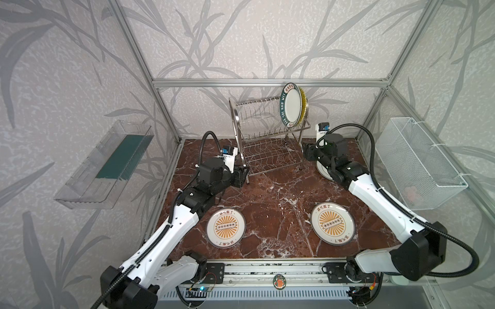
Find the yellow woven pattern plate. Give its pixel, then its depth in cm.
(305, 109), 80.8 cm
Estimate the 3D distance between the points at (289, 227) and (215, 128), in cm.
75.1
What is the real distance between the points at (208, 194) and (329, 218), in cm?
60.9
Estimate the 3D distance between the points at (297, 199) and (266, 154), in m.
0.297
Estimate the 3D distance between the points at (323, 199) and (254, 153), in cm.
45.2
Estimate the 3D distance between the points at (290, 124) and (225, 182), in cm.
43.9
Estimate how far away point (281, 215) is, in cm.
91.2
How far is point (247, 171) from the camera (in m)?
0.724
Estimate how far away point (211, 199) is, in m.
0.543
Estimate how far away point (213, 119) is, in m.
1.173
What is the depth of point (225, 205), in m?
0.947
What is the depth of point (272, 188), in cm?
100.6
